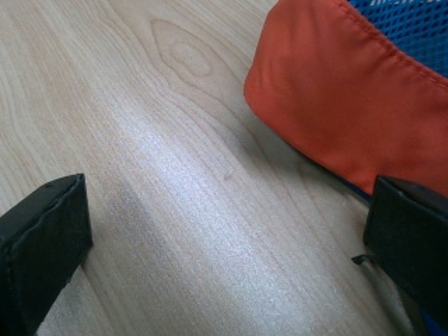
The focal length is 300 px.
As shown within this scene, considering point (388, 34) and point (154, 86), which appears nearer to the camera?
point (388, 34)

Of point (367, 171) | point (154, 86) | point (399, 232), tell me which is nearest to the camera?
point (399, 232)

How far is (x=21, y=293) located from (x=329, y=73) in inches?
3.54

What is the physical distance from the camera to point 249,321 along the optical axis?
0.09m

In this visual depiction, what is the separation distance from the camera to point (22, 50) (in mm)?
131

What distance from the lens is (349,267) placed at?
0.10m

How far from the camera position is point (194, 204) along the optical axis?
0.338 feet

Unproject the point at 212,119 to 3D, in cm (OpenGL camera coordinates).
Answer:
(-0.5, 1.9, -11.9)

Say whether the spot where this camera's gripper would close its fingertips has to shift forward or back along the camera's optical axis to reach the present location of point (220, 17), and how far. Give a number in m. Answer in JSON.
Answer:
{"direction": "forward", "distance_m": 0.035}

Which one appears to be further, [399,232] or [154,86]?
[154,86]

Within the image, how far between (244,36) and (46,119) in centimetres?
9.4

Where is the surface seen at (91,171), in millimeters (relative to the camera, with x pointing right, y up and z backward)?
(-48, -1, -106)

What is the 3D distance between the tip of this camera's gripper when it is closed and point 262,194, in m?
0.01

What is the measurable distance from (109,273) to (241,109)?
0.08 meters

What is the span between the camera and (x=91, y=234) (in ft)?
0.31

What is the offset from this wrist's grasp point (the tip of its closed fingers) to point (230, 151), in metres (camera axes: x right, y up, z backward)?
(0.003, 0.014, -0.001)

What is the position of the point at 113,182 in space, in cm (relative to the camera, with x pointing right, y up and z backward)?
(-3.9, -0.5, -10.4)

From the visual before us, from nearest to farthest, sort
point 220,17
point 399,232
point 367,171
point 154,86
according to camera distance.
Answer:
point 399,232 → point 367,171 → point 154,86 → point 220,17

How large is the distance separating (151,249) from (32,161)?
0.06 metres

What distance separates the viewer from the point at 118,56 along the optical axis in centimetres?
13.3

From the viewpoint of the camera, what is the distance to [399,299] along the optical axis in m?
0.09

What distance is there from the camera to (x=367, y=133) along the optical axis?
0.09 m

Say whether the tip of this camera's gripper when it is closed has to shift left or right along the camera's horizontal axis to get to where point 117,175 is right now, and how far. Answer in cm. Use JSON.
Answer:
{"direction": "left", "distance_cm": 3.8}

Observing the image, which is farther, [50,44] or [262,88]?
[50,44]

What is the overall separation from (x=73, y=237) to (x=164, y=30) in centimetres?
10.8

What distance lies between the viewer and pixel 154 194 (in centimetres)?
10.3

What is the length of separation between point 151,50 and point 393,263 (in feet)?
0.40
